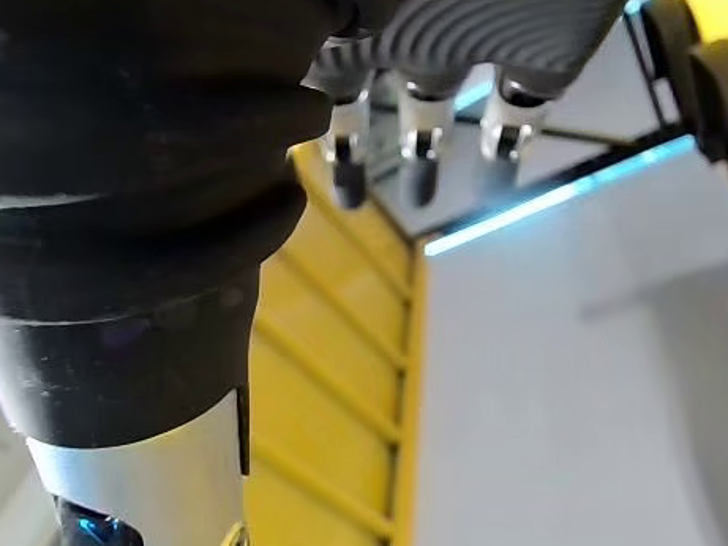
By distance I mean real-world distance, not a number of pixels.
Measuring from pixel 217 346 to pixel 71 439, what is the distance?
0.81 inches

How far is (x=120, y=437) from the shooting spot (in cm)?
6.2

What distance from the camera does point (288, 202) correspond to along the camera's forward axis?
7.2 cm

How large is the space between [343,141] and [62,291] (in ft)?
0.423

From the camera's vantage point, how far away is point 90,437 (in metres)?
0.061

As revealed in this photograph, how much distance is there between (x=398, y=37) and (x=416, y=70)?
17 millimetres

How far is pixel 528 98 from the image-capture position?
0.430 ft

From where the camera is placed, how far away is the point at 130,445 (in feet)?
0.206

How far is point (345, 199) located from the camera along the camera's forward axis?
7.31 inches

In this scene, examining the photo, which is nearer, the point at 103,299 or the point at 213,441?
the point at 103,299

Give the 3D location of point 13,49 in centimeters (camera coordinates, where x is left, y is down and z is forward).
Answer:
(2.9, -1.9, 3.9)

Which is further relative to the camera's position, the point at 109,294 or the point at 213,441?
the point at 213,441

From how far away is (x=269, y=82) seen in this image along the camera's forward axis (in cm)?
6.1

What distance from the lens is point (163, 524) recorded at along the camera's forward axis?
7.8cm

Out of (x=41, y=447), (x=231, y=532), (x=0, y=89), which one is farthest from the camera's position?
(x=231, y=532)

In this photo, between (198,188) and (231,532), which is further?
(231,532)

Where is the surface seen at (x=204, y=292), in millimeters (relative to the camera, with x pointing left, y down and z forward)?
(20, 3, 61)

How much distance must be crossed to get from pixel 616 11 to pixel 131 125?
3.51 inches

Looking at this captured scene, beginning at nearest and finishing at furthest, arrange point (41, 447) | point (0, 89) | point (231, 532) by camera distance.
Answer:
point (0, 89) < point (41, 447) < point (231, 532)

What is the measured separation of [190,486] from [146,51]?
6.1 centimetres

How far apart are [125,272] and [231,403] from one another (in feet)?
0.106

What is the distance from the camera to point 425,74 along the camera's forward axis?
123mm

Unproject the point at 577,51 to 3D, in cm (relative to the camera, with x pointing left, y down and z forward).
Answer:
(-4.6, -4.7, 10.1)
